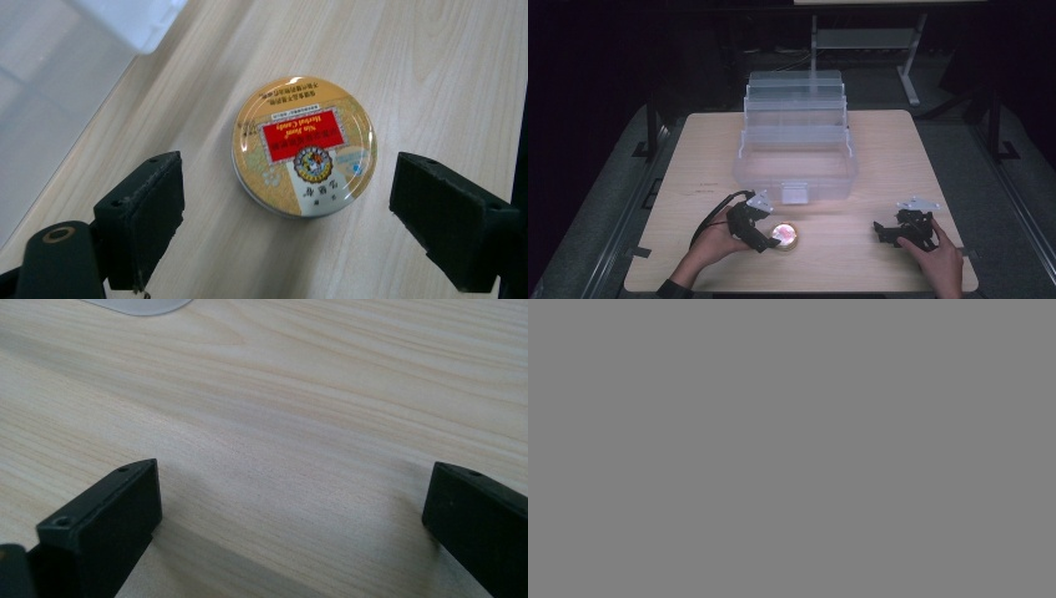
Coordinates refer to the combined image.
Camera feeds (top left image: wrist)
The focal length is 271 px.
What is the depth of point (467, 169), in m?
0.157
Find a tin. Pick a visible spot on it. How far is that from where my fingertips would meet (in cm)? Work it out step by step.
Where the fingertips would meet: pixel (288, 165), depth ≈ 11.2 cm
Tin: pixel (304, 144), depth ≈ 12.7 cm
Forward = object depth - fingertip depth = 12.7 - 11.2 = 1.5 cm
Right of the fingertips ≈ 0.9 cm
Down from the fingertips ≈ -0.8 cm
Distance = √(forward² + right² + down²) = √(1.5² + 0.9² + (-0.8)²) = 1.9 cm
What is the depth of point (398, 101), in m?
0.166
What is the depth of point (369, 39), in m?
0.177
